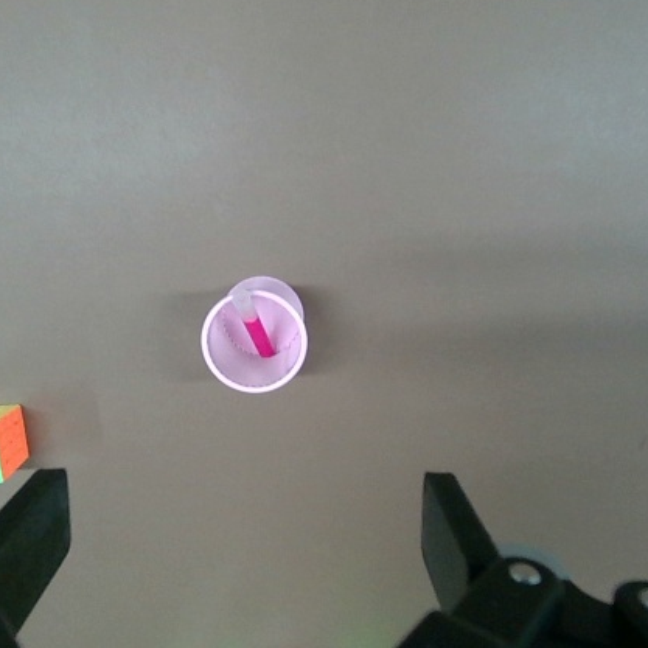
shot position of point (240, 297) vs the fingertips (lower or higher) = higher
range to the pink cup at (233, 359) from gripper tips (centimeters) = 40.6
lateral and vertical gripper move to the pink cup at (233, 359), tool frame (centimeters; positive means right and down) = [-3.8, 4.7]
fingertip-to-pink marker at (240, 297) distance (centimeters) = 34.7
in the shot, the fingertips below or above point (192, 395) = below
